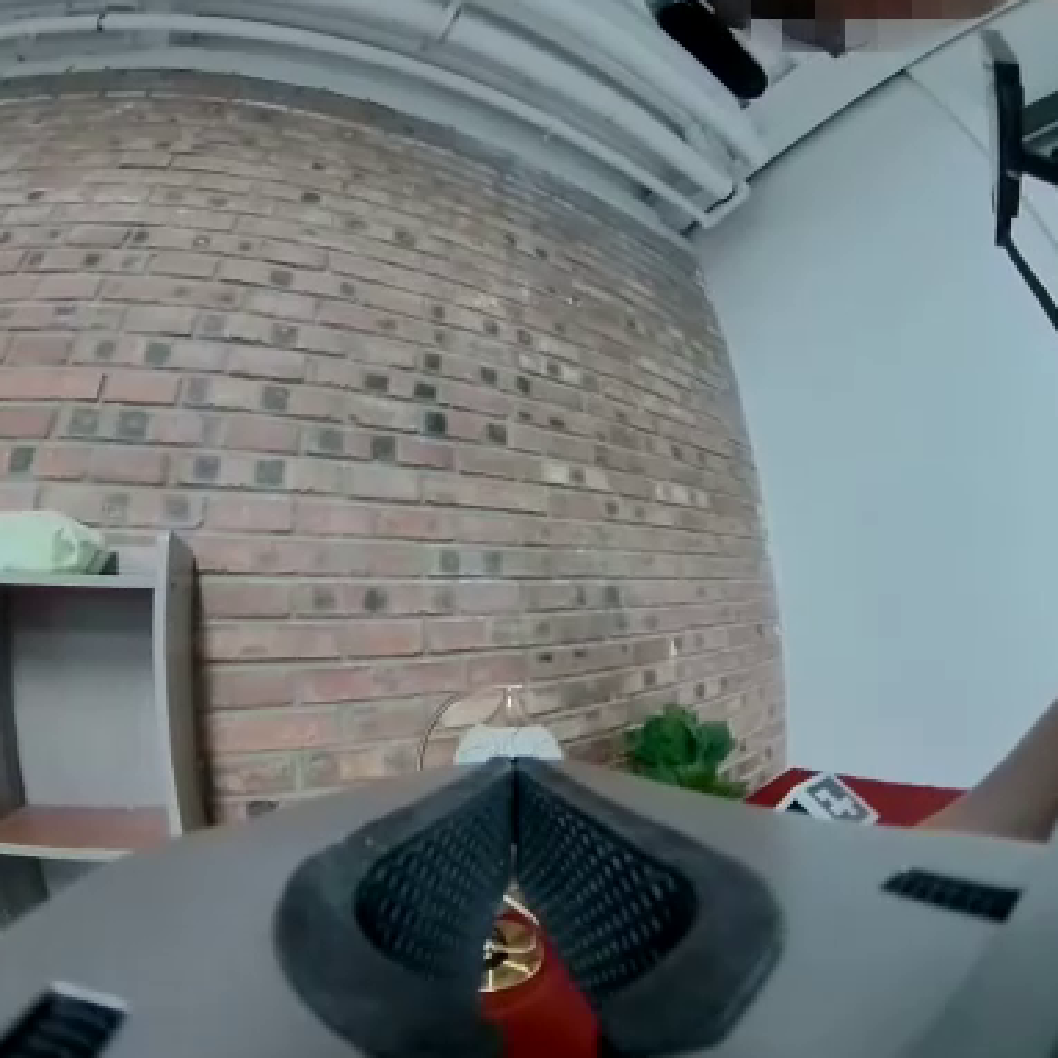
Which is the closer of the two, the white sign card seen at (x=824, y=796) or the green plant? The white sign card is closer to the camera.
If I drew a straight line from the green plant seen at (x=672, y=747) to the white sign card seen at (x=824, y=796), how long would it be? That's roughly 0.400 meters.
